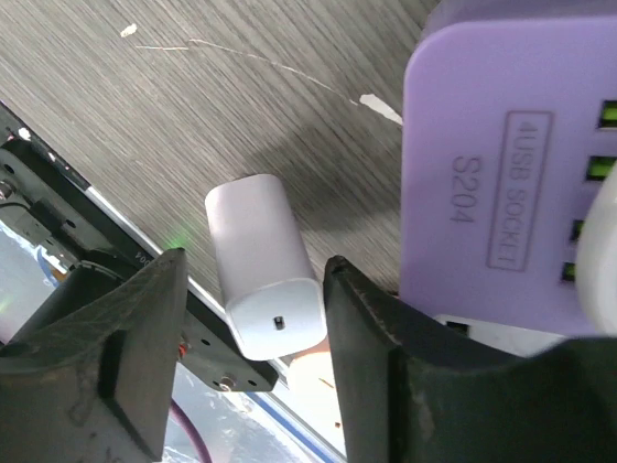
the depth move for the purple power strip to reach the small white charger block near column 273, row 300, relative to the camera, is farther
The side of the image the small white charger block near column 273, row 300 must move toward to reach the purple power strip is the right.
Toward the small white charger block near column 273, row 300, the purple power strip must move in the image in this vertical direction: down.
